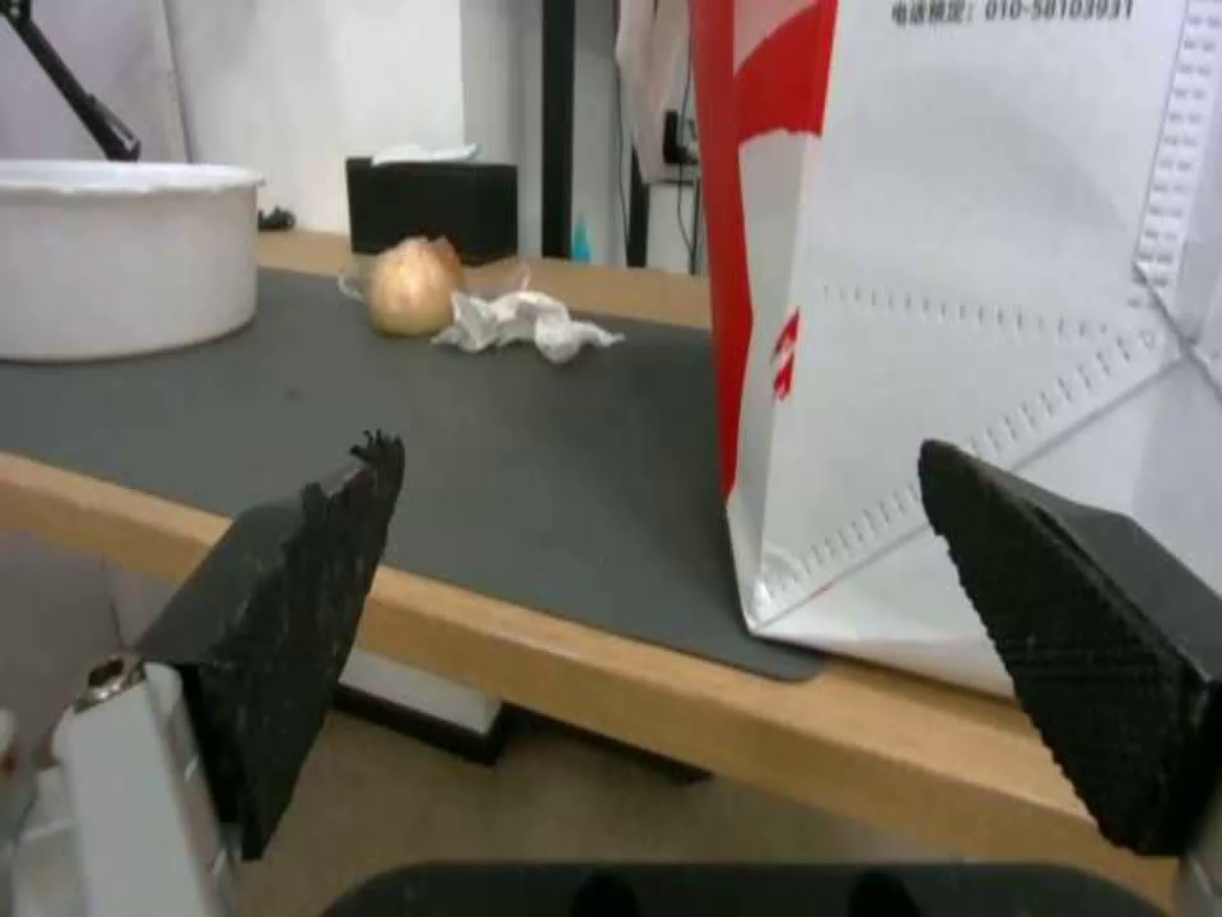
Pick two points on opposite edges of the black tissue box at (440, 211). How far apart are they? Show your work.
Physical size ≈ 23.7 cm
Edges: (348, 208), (518, 215)
Size in pixels = √((518 − 348)² + (215 − 208)²) = 170 px
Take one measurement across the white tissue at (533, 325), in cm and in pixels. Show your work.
Physical size ≈ 14.7 cm
Edges: (454, 315), (623, 337)
Size in pixels = √((623 − 454)² + (337 − 315)²) = 170 px
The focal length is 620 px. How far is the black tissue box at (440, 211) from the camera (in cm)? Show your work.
Distance = focal length × physical size ÷ size in pixels = 620 × 23.7 ÷ 170 = 86.4 cm
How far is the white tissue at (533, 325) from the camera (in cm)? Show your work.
Distance = focal length × physical size ÷ size in pixels = 620 × 14.7 ÷ 170 = 53.6 cm
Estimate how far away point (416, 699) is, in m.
1.250
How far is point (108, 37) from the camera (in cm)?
105.0
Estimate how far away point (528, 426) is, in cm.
38.7
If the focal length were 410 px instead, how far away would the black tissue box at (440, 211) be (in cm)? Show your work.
Distance = focal length × physical size ÷ size in pixels = 410 × 23.7 ÷ 170 = 57.2 cm
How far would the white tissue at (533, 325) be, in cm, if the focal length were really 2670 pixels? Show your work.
Distance = focal length × physical size ÷ size in pixels = 2670 × 14.7 ÷ 170 = 230.9 cm
